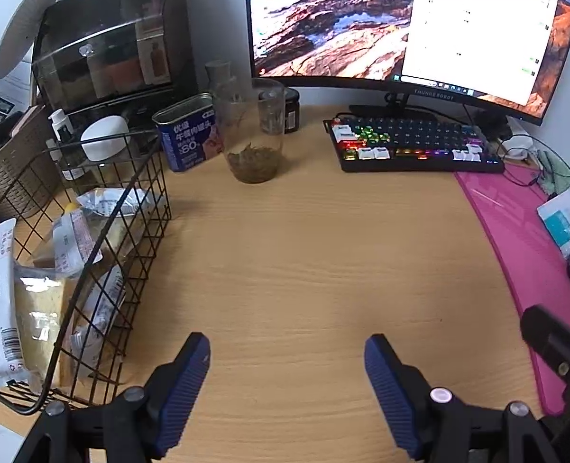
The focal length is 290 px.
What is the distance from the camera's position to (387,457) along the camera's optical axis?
0.173 metres

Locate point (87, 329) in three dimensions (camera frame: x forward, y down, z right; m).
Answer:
(0.173, 0.070, -0.150)

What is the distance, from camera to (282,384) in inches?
8.67

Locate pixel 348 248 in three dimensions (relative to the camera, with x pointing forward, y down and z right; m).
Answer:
(0.313, 0.018, 0.070)

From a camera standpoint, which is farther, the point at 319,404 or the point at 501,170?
the point at 501,170

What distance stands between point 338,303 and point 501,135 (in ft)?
1.729

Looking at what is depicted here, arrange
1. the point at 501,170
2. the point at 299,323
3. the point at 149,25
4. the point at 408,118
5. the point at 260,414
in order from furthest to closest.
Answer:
the point at 408,118, the point at 501,170, the point at 149,25, the point at 299,323, the point at 260,414

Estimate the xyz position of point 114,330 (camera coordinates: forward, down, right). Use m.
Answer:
(0.247, 0.097, -0.174)

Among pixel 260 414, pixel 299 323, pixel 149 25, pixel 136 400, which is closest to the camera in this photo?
pixel 136 400

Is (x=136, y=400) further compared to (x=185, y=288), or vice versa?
(x=185, y=288)

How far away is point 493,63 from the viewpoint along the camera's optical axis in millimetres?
316

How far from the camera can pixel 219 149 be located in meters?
0.430

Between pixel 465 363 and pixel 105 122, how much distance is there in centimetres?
50.7

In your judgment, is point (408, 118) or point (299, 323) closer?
point (299, 323)

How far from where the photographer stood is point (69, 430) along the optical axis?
0.049 meters

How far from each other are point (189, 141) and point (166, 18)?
194 millimetres

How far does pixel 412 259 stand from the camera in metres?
0.302

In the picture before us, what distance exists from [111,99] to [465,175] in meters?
0.574

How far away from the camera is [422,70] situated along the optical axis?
34.9 centimetres

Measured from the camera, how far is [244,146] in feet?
1.094

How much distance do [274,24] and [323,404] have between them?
42.3 cm

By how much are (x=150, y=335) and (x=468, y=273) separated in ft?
1.154

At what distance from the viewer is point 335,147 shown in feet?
1.353
